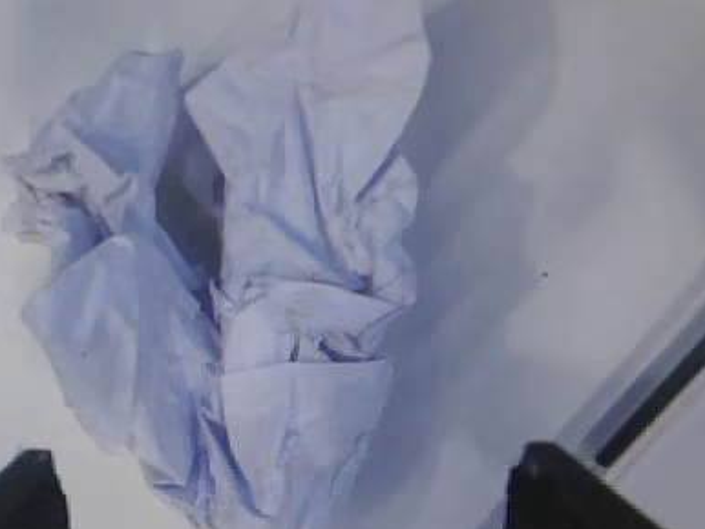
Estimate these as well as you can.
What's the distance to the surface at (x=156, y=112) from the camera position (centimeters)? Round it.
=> 18 centimeters
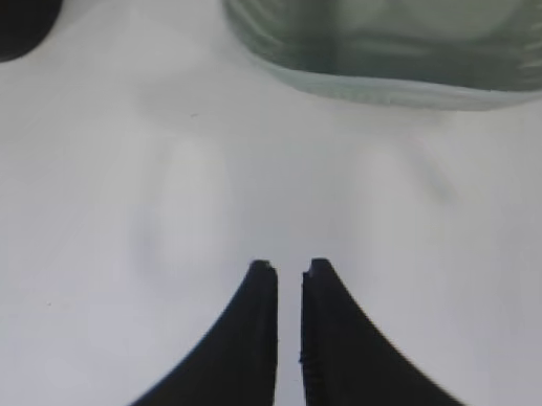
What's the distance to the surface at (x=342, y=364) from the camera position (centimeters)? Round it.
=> 8 centimeters
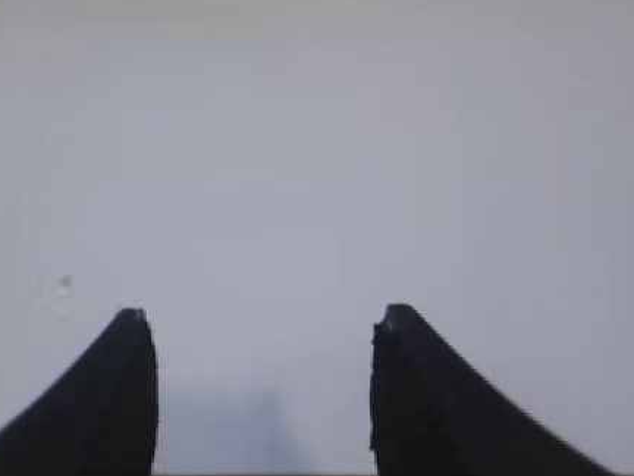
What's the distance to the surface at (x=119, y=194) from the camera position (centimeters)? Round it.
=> 41 centimeters
